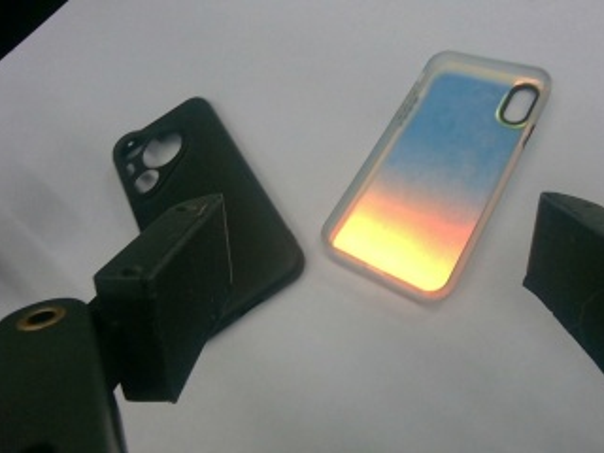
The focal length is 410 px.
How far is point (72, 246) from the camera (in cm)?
26.7
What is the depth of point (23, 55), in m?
0.389
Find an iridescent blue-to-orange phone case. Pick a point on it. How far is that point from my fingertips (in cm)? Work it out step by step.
Where the fingertips would meet: pixel (382, 250), depth ≈ 11.2 cm
Iridescent blue-to-orange phone case: pixel (436, 174), depth ≈ 22.6 cm
Ahead = object depth - fingertip depth = 22.6 - 11.2 = 11.4 cm
Right of the fingertips ≈ 3.9 cm
Down from the fingertips ≈ -3.5 cm
Total distance = sqrt(ahead^2 + right^2 + down^2) = sqrt(11.4^2 + 3.9^2 + (-3.5)^2) = 12.5 cm
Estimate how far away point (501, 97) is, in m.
0.240
